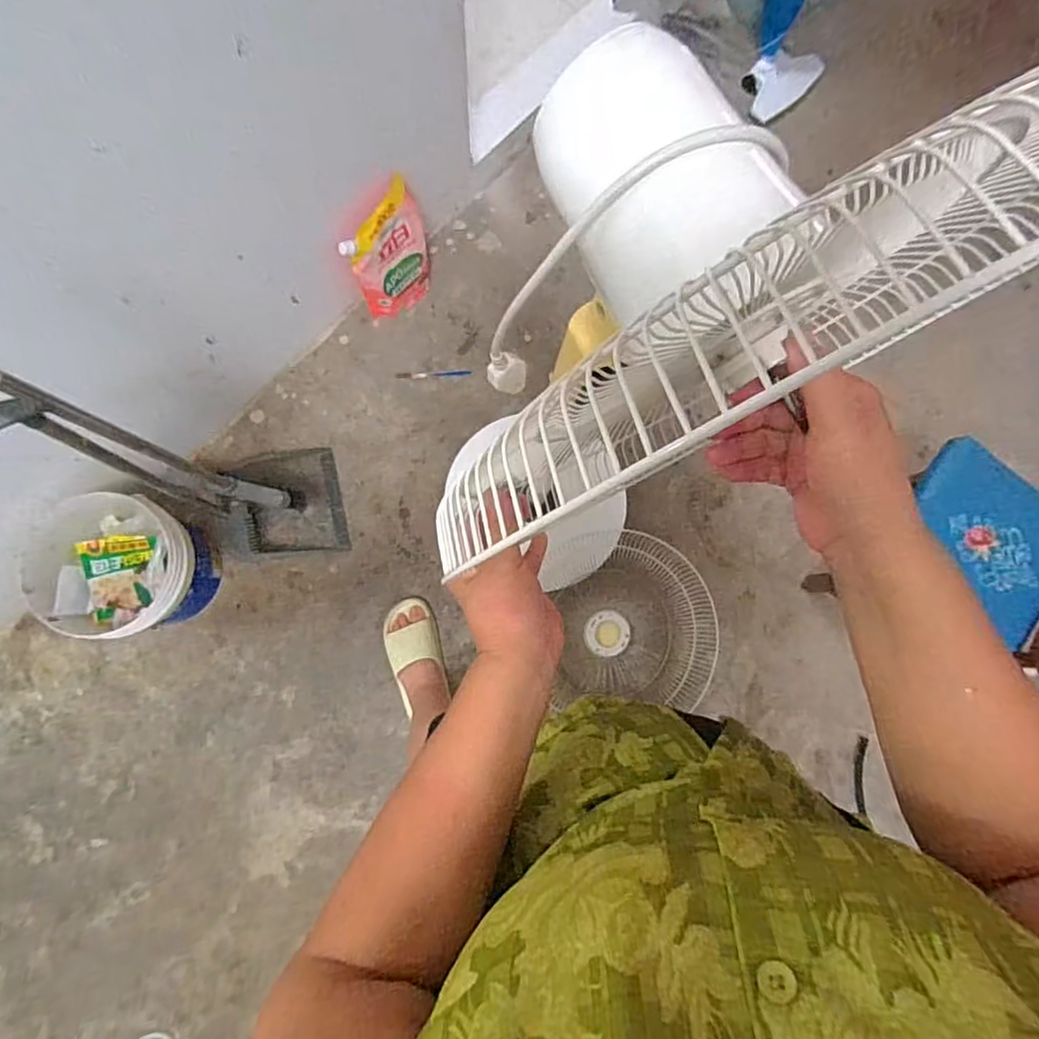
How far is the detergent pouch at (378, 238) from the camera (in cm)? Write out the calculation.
Edges: (367, 199), (420, 300)
True span ≈ 24.4 cm
Span in pixels = √((420 - 367)² + (300 - 199)²) = 114 px
Focal length ≈ 580 px
Distance from the camera = focal length × true span / span in pixels = 580 × 24.4 / 114 = 124.1 cm
